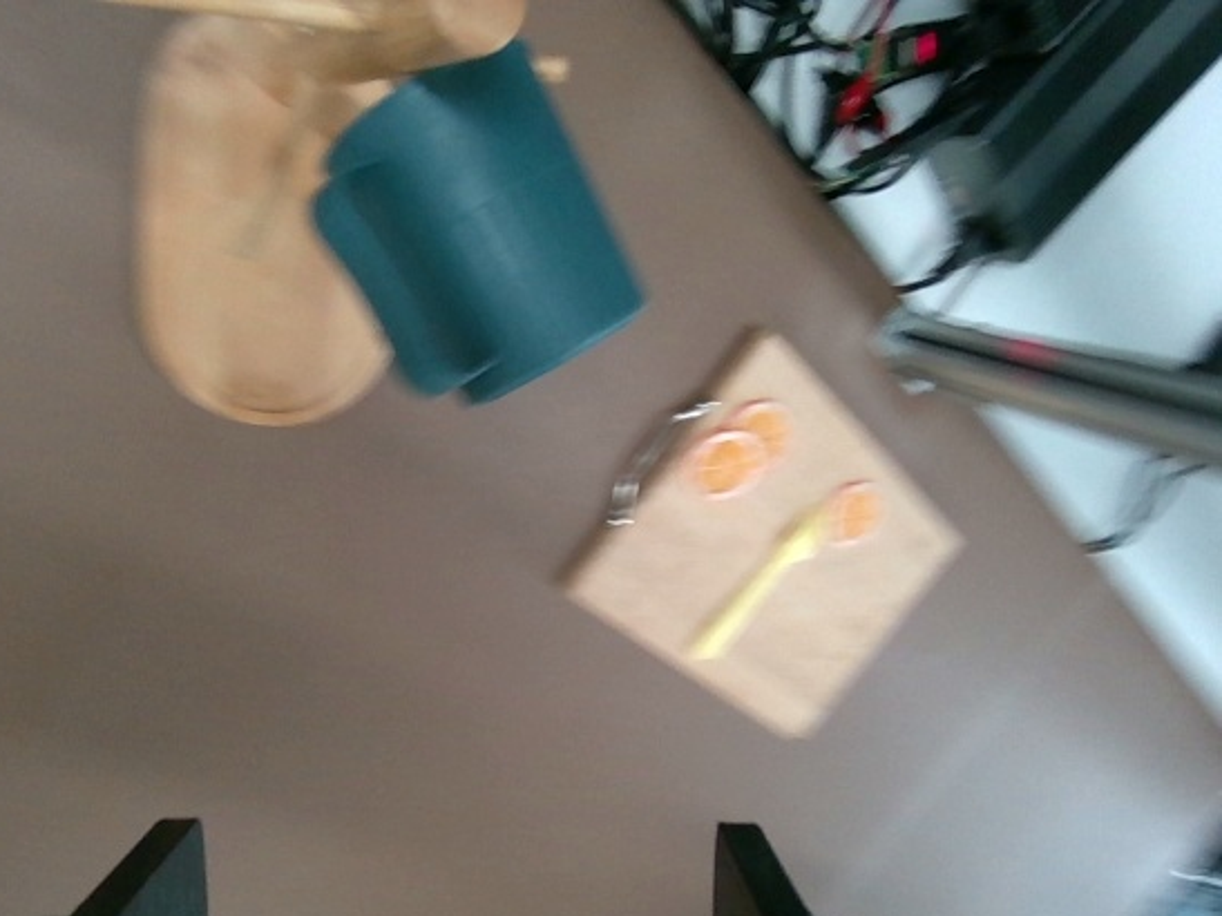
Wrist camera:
| the cup measured width | 3.3 inches. |
